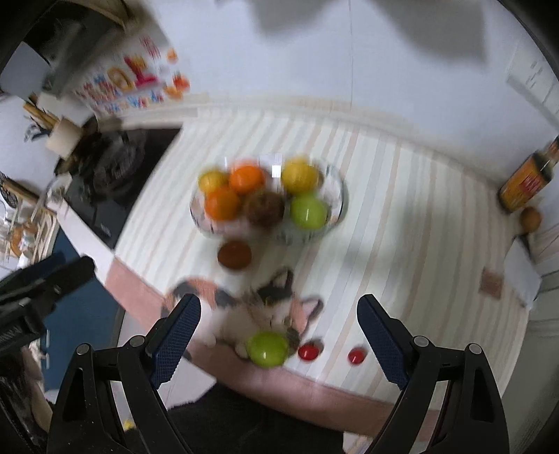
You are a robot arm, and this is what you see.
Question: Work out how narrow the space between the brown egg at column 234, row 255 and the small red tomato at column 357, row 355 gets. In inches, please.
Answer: 8.0

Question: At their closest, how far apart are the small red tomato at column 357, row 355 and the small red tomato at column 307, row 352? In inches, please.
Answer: 1.7

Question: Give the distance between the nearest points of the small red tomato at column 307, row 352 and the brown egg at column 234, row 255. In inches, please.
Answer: 5.7

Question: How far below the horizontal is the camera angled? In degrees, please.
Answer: 67

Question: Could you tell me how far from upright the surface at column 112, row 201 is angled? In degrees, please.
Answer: 87

